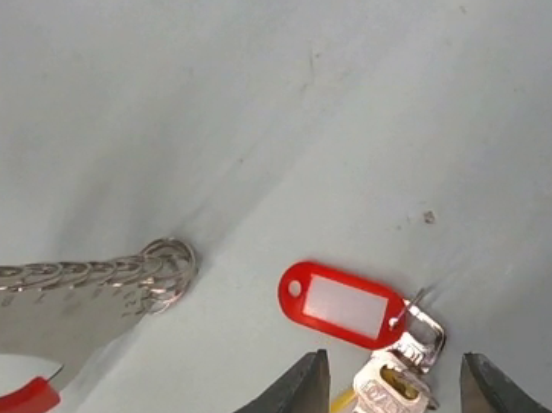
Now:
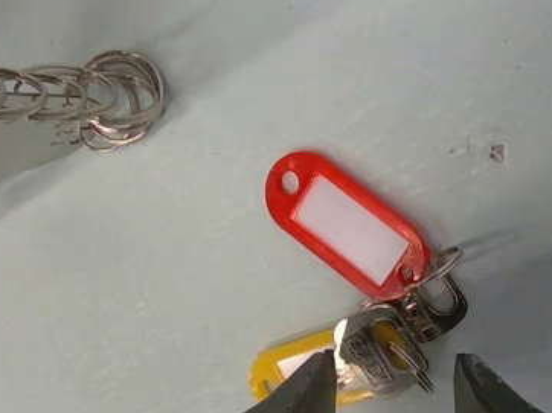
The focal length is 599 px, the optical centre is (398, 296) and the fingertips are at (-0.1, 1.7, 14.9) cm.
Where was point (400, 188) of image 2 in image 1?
[371, 264]
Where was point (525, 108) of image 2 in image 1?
[437, 182]
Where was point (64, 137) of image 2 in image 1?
[131, 308]
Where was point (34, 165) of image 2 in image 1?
[112, 338]
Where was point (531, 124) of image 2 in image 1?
[445, 190]
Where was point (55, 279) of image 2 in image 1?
out of view
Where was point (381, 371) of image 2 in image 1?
[397, 406]
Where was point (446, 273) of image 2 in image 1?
[422, 312]
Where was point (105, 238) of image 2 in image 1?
[171, 379]
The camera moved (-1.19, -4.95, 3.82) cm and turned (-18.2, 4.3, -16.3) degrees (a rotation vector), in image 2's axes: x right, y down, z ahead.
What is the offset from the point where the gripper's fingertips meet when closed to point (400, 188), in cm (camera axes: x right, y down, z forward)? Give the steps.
In image 1: (371, 264)
Lens distortion: small
Corrected for the turn = (371, 264) rotated by (18.2, -4.3, 16.3) degrees = (362, 51)
Disparity in y = 51 − 188 = -137 px
Pixels from centre = 51 − 296 = -245 px
Depth = (focal length × move down − pixels from centre × move ahead) / disparity = (599 × (-4.95) − (-245) × 3.82) / (-137) = (-2965.05 − (-935.9)) / (-137) = -2029.15 / (-137) = 14.8 cm
Right of the camera = (x − centre x) × depth / focal length = (400 − 398) × 14.8 / 599 = 0.0 cm
Down from the camera = (y − centre y) × depth / focal length = (188 − 296) × 14.8 / 599 = -2.7 cm
From the fingertips = (right, down, depth) − fingertips = (0.0, -2.7, 14.8) − (-0.1, 1.7, 14.9) = (0.1, -4.4, -0.1) cm
Is that point where the fingertips would close? no
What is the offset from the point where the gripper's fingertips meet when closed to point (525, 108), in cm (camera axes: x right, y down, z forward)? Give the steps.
In image 1: (437, 182)
Lens distortion: small
Corrected for the turn = (437, 182) rotated by (18.2, -4.3, 16.3) degrees = (457, -20)
Disparity in y = -20 − 108 = -128 px
Pixels from centre = -20 − 296 = -316 px
Depth = (focal length × move down − pixels from centre × move ahead) / disparity = (599 × (-4.95) − (-316) × 3.82) / (-128) = (-2965.05 − (-1207.12)) / (-128) = -1757.93 / (-128) = 13.7 cm
Right of the camera = (x − centre x) × depth / focal length = (525 − 398) × 13.7 / 599 = 2.9 cm
Down from the camera = (y − centre y) × depth / focal length = (108 − 296) × 13.7 / 599 = -4.3 cm
From the fingertips = (right, down, depth) − fingertips = (2.9, -4.3, 13.7) − (-0.1, 1.7, 14.9) = (3.0, -6.0, -1.2) cm
Is that point where the fingertips would close? no
